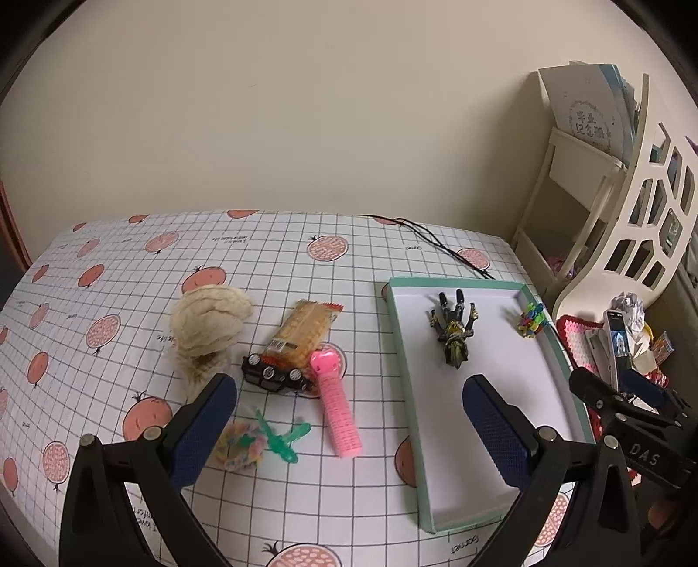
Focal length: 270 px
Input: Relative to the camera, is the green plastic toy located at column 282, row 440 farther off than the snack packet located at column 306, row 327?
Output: no
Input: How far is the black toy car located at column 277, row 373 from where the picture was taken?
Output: 23.4 cm
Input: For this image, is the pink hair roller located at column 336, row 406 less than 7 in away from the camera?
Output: no
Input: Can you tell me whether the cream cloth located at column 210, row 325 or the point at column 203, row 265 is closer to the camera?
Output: the cream cloth located at column 210, row 325
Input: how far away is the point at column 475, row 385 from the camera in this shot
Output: 9.7 cm
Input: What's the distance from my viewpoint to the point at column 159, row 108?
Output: 36.0 cm
